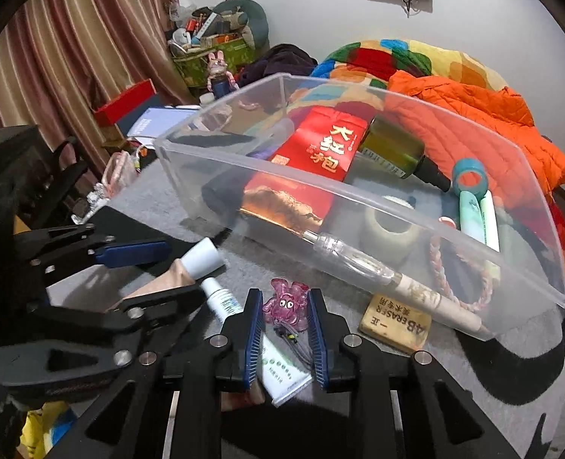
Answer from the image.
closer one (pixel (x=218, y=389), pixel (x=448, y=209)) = pixel (x=218, y=389)
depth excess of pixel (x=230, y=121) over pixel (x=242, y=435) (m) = 0.10
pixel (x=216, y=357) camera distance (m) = 0.07
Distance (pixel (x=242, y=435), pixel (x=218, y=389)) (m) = 0.06
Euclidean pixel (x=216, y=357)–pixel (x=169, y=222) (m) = 0.15
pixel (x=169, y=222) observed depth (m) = 0.19
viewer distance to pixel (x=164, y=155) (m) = 0.13
